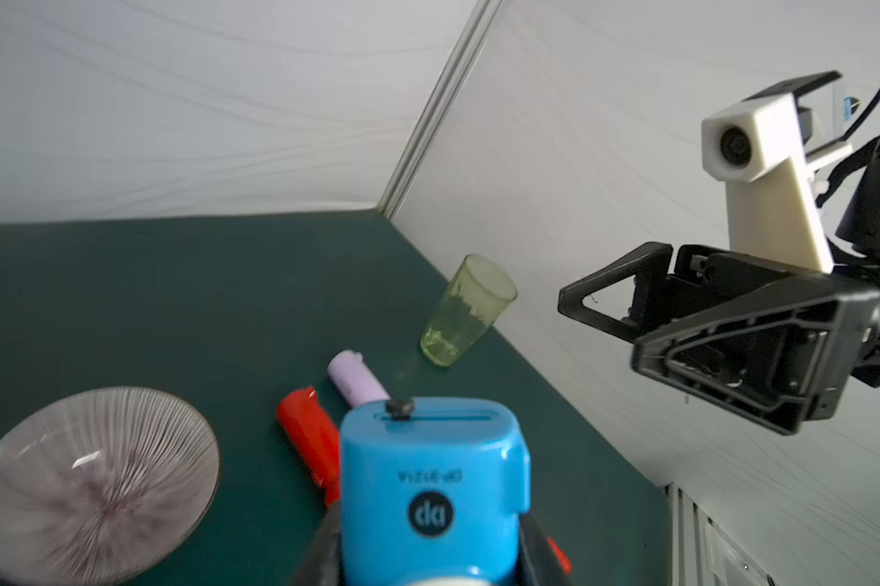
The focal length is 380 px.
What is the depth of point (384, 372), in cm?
47.7
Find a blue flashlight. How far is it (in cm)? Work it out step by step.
Position in the image: (429, 471)
Edges: (341, 530), (519, 530)
Size in pixels = 519 − 341 = 178 px
Physical size ≈ 3.4 cm
Distance = focal length × physical size ÷ size in pixels = 380 × 3.4 ÷ 178 = 7.3 cm
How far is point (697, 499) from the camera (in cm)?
63.7
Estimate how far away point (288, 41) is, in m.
0.45
